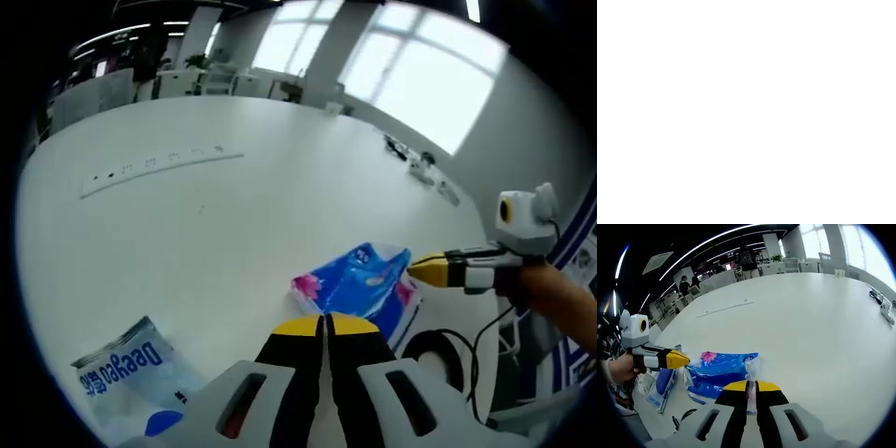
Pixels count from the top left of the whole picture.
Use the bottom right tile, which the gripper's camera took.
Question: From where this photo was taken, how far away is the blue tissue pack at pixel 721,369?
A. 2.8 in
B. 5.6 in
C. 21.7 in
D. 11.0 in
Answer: B

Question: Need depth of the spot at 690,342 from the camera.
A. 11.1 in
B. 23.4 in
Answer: A

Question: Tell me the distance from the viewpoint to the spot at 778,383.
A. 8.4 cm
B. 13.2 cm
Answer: B

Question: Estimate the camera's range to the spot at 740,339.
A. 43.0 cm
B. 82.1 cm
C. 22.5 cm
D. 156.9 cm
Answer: C

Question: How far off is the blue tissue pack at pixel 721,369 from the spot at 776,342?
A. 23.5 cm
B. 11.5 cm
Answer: B

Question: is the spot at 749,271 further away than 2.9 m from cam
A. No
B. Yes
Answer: A

